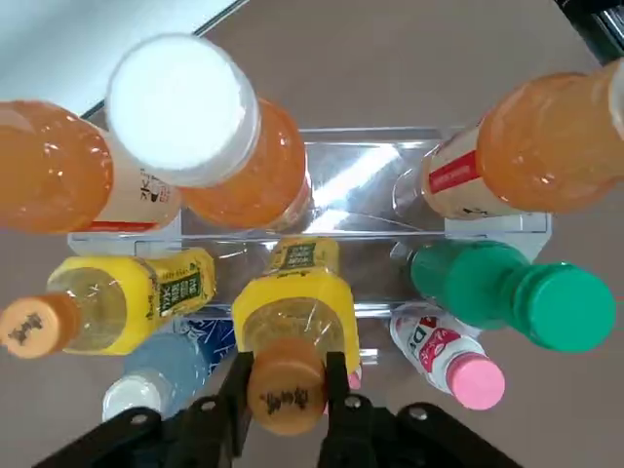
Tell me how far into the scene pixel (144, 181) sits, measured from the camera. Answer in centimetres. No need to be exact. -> 23 centimetres
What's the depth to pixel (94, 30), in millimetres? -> 494 millimetres
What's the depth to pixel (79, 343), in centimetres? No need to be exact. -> 20 centimetres
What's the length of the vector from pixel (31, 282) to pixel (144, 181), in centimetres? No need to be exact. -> 39 centimetres
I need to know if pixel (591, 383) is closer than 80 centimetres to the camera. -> Yes
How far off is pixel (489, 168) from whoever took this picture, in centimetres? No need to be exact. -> 18 centimetres
